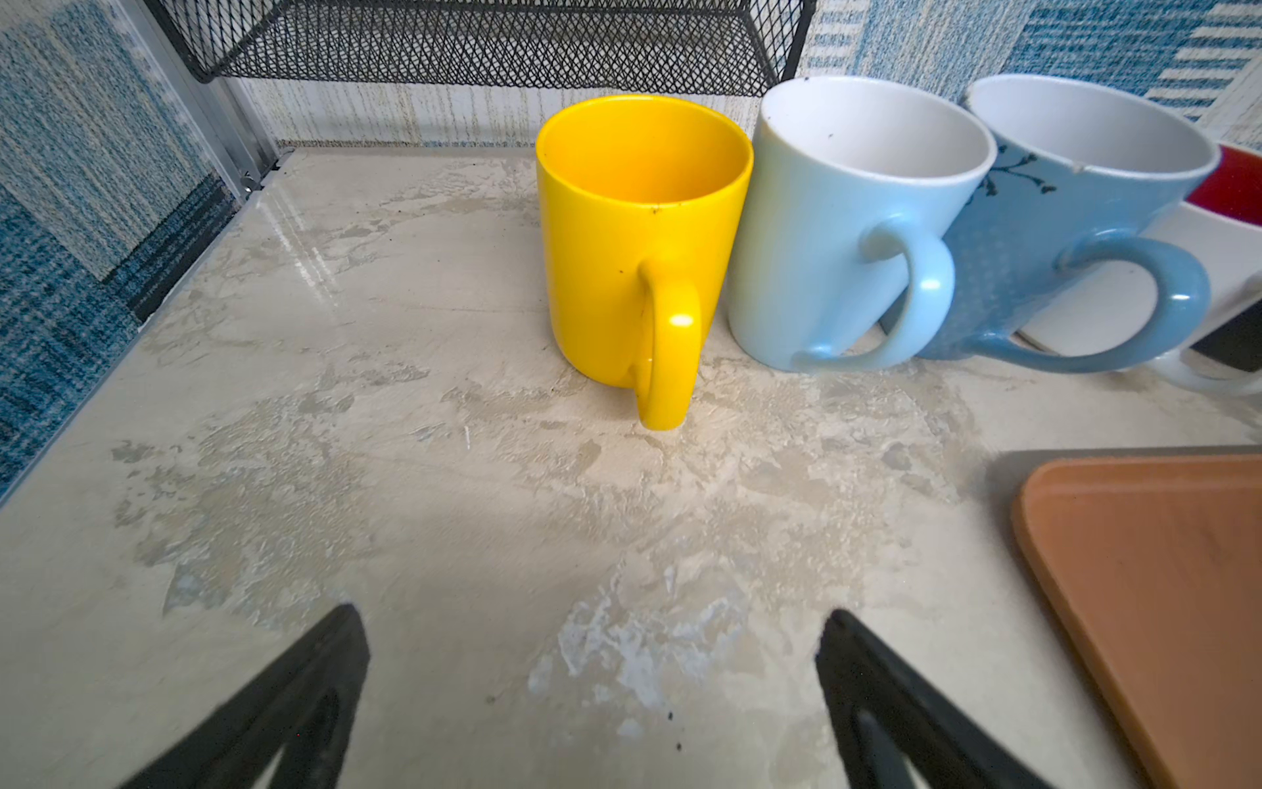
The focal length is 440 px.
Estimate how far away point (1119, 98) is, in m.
0.18
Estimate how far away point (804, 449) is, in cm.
20.0
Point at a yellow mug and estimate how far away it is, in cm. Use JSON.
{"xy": [635, 239], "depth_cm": 14.5}
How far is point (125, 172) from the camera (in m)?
0.29
